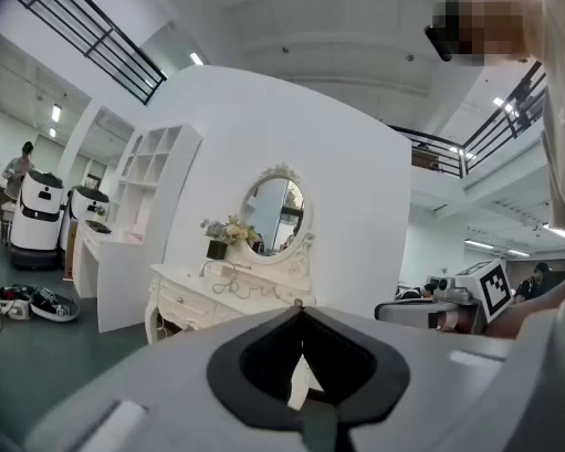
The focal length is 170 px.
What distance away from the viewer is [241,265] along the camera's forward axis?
1.114 m

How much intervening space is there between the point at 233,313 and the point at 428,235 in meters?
4.652

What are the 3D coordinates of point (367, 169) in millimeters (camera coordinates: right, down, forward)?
(602, -410, 1066)

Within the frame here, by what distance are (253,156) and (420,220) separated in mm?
4255

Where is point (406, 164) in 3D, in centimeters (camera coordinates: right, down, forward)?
(91.9, -47.5, 101.1)

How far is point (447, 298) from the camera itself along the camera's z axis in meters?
0.157

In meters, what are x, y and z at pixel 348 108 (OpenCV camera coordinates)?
(0.553, -1.029, 1.203)

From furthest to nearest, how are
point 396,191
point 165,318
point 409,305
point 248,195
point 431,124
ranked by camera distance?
1. point 431,124
2. point 248,195
3. point 396,191
4. point 165,318
5. point 409,305

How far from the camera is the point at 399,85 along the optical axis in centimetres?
297.3

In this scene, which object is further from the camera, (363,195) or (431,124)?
(431,124)

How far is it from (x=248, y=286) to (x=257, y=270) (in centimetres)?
14.6

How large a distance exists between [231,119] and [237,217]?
3.561ft

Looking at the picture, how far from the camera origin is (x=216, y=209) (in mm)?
1354

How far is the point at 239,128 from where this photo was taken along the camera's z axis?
1.468 meters

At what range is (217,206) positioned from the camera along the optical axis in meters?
1.356

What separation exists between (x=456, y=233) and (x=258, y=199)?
5000 millimetres

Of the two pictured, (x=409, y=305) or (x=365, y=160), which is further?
(x=365, y=160)

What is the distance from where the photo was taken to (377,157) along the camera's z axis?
1.067m

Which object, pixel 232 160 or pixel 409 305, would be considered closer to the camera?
pixel 409 305

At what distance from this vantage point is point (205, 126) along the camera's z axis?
164.2 centimetres

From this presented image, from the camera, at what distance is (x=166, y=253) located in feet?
4.866

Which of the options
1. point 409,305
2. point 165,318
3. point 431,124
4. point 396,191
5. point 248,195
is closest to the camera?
point 409,305

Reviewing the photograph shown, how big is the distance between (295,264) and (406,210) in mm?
847
